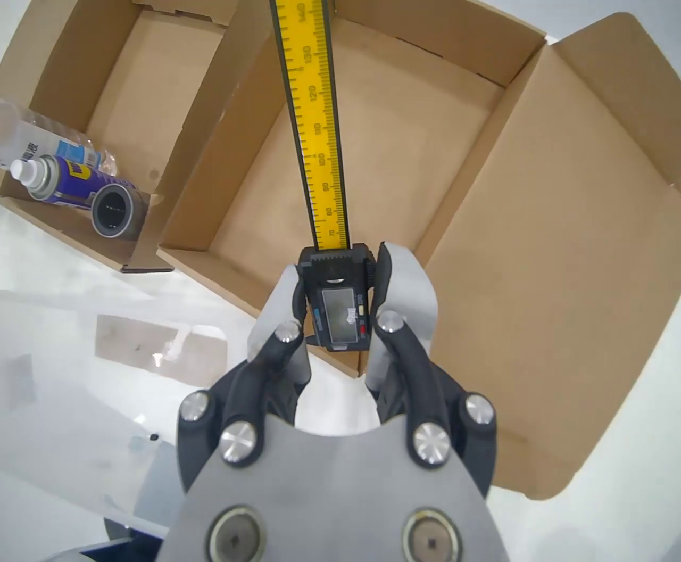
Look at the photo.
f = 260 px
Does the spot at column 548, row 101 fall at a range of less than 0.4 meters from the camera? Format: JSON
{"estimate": true}
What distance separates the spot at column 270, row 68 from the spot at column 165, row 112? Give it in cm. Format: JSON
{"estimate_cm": 15.5}
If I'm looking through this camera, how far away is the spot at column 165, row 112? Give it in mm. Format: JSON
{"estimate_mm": 292}
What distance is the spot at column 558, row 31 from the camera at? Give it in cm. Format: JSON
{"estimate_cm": 24.4}
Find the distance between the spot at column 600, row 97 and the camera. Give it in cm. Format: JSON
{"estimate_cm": 19.9}
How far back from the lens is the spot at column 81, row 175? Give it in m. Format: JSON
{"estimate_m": 0.226}
